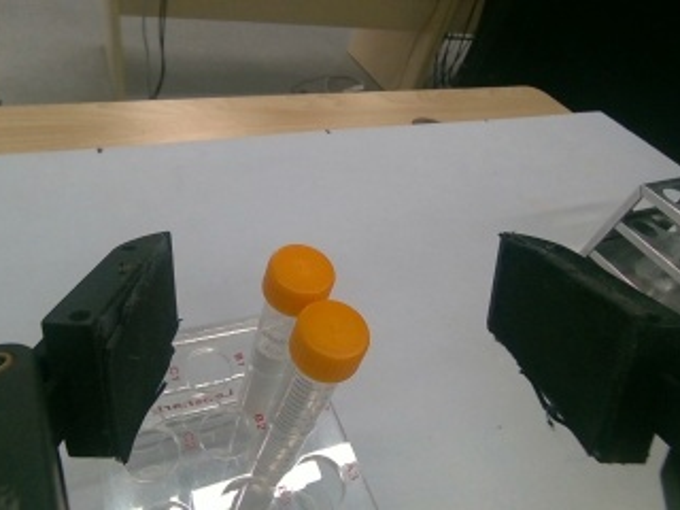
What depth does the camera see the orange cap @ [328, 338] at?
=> Approx. 4.8 inches
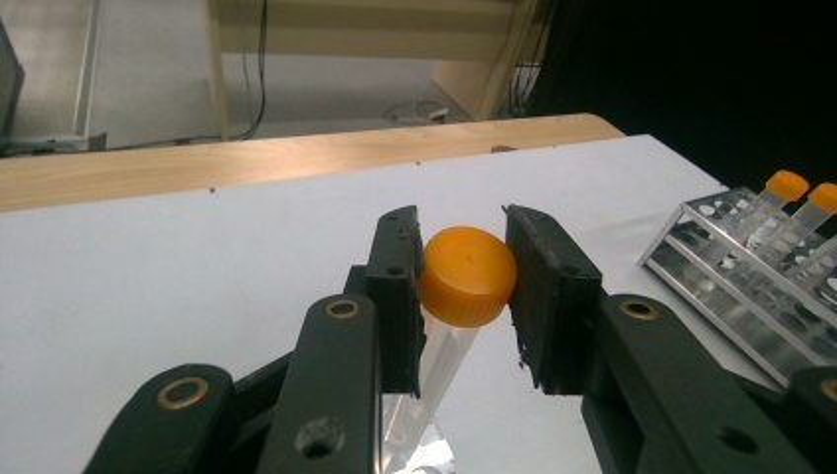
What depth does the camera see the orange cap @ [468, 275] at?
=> Approx. 3.8 inches
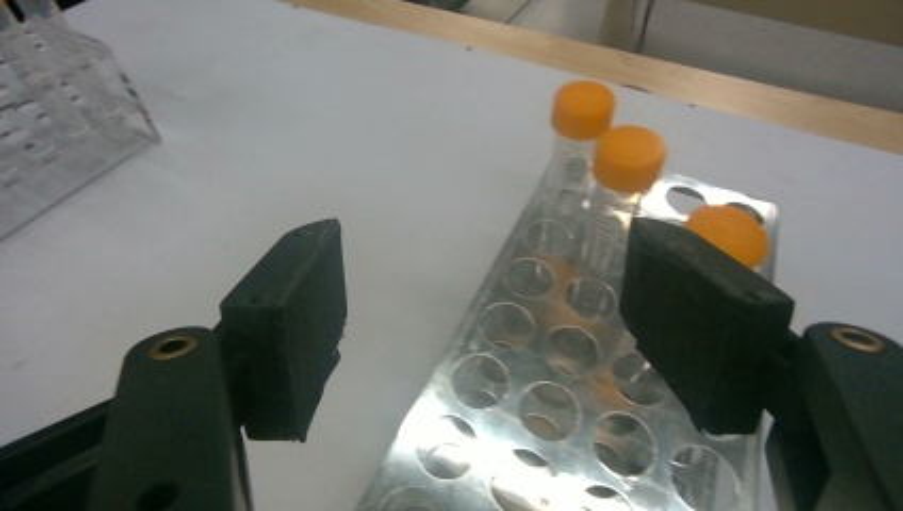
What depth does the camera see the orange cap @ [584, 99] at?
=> Approx. 6.1 inches
